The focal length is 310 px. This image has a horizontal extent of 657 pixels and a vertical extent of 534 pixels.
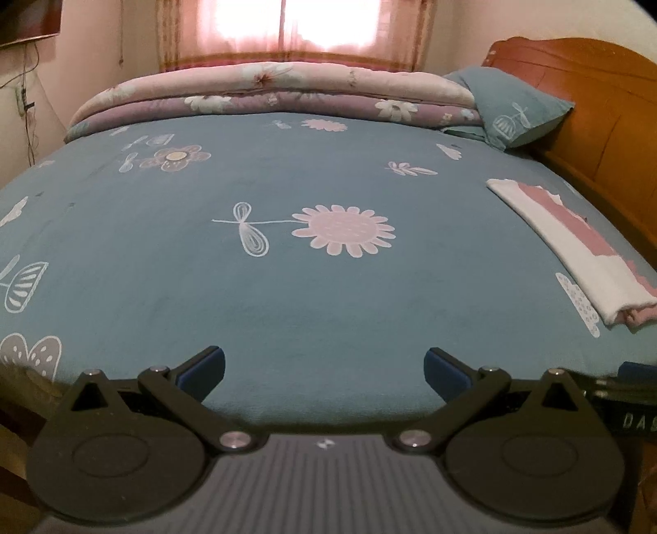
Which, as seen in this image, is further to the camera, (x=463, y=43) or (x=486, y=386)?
(x=463, y=43)

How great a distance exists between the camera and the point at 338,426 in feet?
0.69

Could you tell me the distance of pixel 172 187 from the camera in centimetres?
49.2

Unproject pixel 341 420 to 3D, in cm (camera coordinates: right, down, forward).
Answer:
(1.2, 10.9, 21.4)

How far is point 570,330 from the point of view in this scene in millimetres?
300

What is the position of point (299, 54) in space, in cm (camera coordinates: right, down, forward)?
(-22.0, -181.4, 201.2)

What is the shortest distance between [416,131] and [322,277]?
0.89m

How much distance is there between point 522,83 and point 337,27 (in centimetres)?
171.2

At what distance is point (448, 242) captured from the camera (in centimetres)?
41.6

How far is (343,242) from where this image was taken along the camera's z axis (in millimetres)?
384

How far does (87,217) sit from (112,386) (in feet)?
1.64

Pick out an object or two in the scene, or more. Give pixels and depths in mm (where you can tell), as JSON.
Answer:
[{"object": "blue pillow", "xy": [509, 107], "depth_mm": 896}, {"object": "blue flower-print sheet", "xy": [288, 288], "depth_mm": 317}, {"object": "wooden headboard", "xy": [596, 103]}, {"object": "curtained window", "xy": [296, 28]}, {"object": "folded floral quilt", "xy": [266, 98], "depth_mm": 990}]

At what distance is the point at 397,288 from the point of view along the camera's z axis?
331 mm

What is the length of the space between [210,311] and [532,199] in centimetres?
70.2

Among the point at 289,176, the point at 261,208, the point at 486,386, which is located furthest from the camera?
the point at 289,176

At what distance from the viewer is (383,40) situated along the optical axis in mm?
1956

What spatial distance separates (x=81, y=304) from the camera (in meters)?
0.26

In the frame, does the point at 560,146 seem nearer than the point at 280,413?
No
